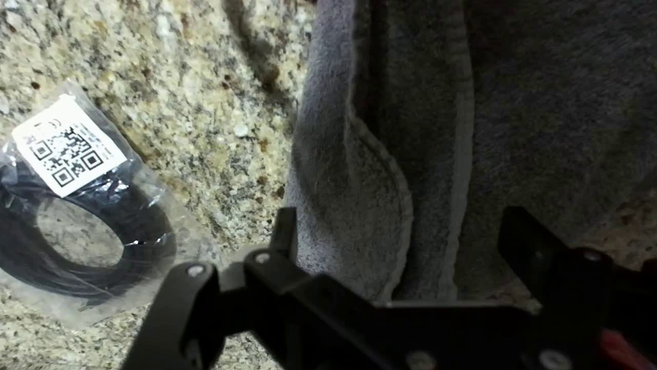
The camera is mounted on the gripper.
How far away from the viewer does the bagged black coil @ (148, 241) sit?
[a] 145 millimetres
[b] 279 millimetres
Answer:
[b]
depth check: the spot at (208, 235) vs the spot at (510, 38), which is farther
[a] the spot at (510, 38)
[b] the spot at (208, 235)
Answer:
[b]
what depth is the spot at (121, 133) at
[a] 177 millimetres
[b] 121 millimetres
[c] 259 millimetres
[d] 380 millimetres
Answer:
[c]
Need depth of the spot at (156, 279) from the camera.
[a] 523 millimetres
[b] 1438 millimetres
[c] 315 millimetres
[d] 867 millimetres
Answer:
[c]
